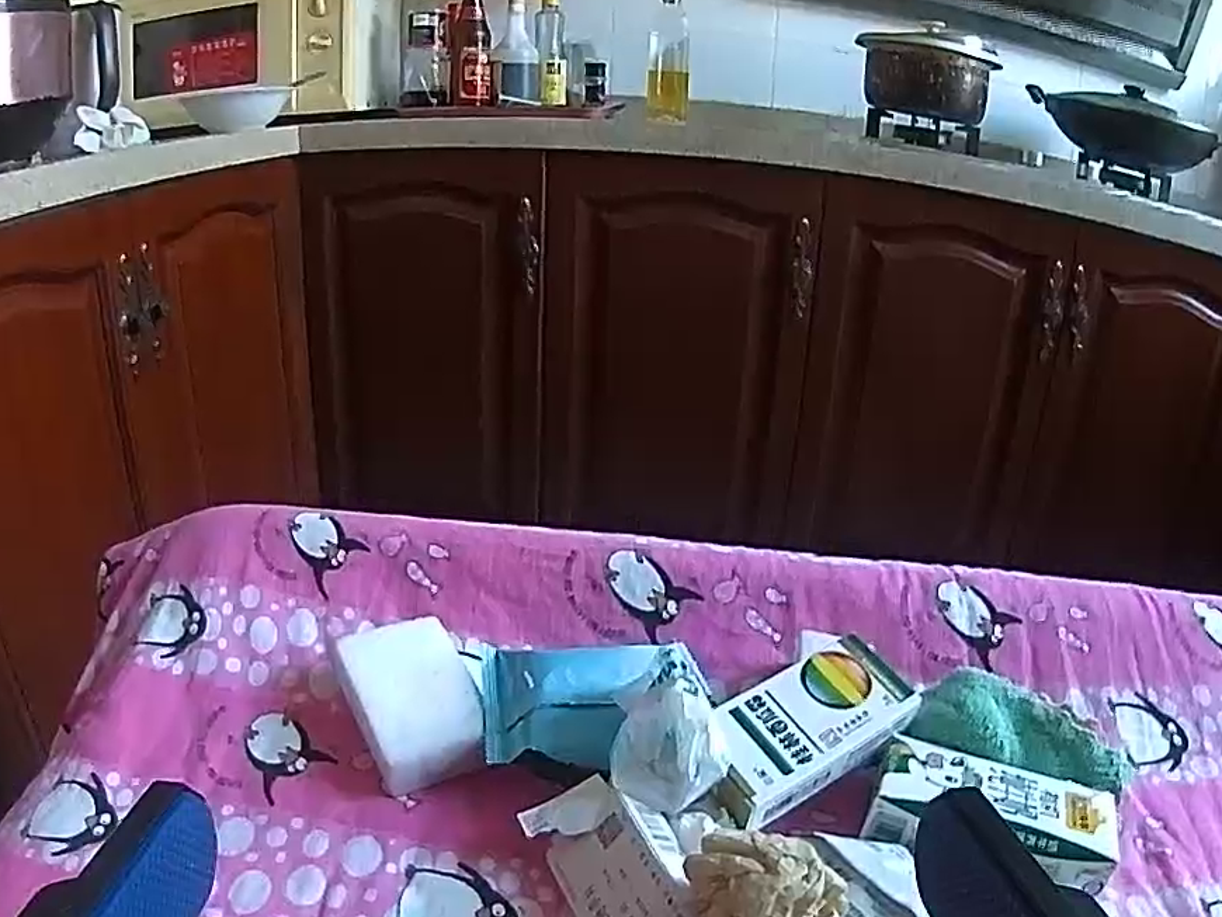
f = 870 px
(1) If the left half of the photo were blacked out, could you still see the rainbow circle?
Solution: yes
(2) Going sideways from the left border of the picture to the rainbow circle, would the path cross the white foam block at [406, 704]'s horizontal position?
Solution: yes
